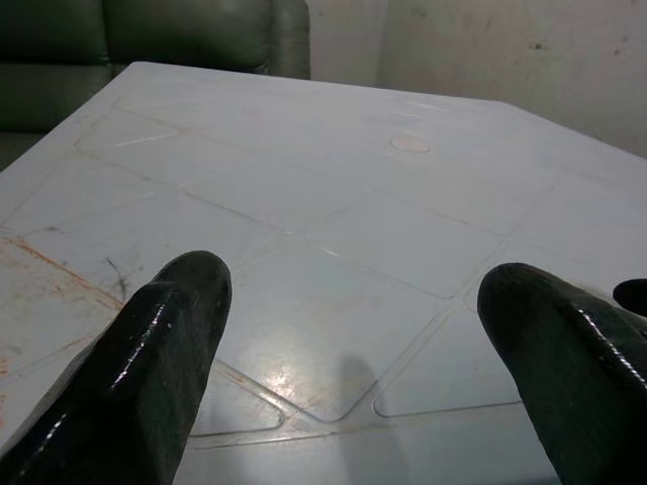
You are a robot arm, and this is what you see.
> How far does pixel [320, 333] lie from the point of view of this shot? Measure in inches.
8.1 in.
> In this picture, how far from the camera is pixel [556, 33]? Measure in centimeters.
Looks like 89.1 cm.
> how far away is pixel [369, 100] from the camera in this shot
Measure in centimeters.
Around 72.8 cm.
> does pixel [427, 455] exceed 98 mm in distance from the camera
Yes.
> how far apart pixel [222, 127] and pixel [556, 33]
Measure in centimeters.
About 81.5 cm, straight-line.
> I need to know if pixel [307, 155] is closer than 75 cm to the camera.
Yes.
